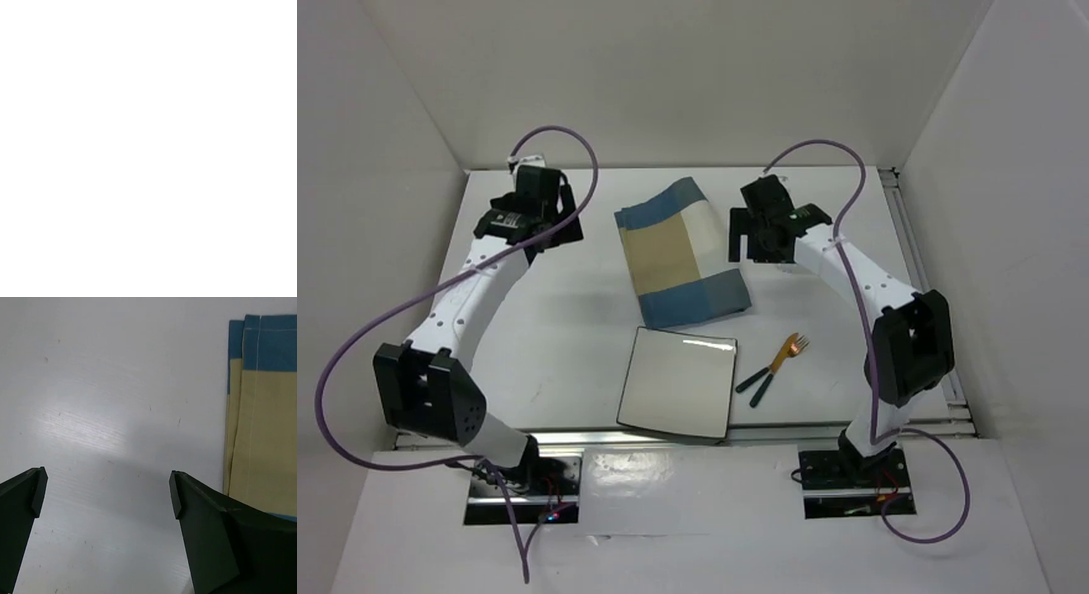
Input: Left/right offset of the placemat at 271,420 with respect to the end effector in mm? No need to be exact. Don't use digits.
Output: Two hundred twenty millimetres to the right
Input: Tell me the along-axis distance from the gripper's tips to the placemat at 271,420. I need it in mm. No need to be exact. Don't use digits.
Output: One hundred sixty-one millimetres
